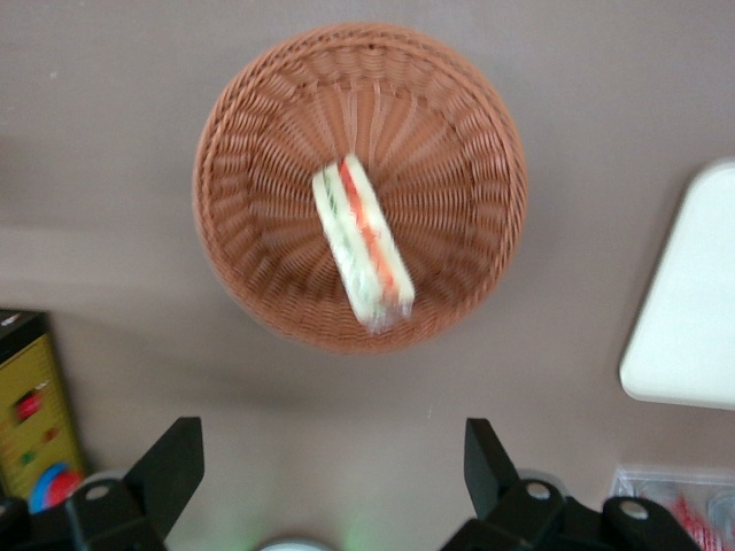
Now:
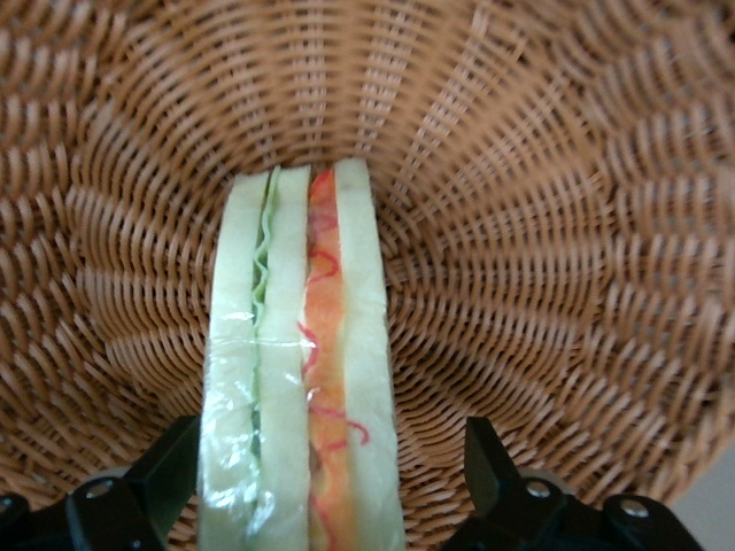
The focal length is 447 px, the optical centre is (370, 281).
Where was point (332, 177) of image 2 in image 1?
[344, 163]
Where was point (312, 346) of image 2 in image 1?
[355, 214]
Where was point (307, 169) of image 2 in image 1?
[335, 163]
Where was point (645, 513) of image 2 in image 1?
on the gripper
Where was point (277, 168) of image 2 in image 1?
[324, 167]
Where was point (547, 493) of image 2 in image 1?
on the gripper
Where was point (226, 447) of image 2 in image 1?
[340, 249]
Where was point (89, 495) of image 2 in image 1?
on the gripper
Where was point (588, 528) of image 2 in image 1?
on the gripper
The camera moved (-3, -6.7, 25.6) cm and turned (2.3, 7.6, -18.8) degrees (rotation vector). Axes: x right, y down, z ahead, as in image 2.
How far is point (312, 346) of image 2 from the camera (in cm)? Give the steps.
Same point in image 1: (355, 214)
Lens distortion: small
Without the rotation = (355, 214) rotated by (-2.3, -7.6, 18.8) degrees = (316, 220)
Shift in y = 220 - 346 = -126 px
Pixels from centre = 220 - 281 = -61 px
Depth = (focal length * move down - pixels from centre * move ahead) / shift = (447 * (-6.7) - (-61) * 25.6) / (-126) = (-2994.9 - (-1561.6)) / (-126) = -1433.3 / (-126) = 11.4 cm
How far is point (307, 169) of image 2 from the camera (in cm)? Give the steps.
Same point in image 1: (335, 163)
Lens distortion: small
Without the rotation = (335, 163) rotated by (-2.3, -7.6, 18.8) degrees = (314, 166)
Shift in x = 314 - 307 = 7 px, too small to triangulate
Depth: about 15.4 cm
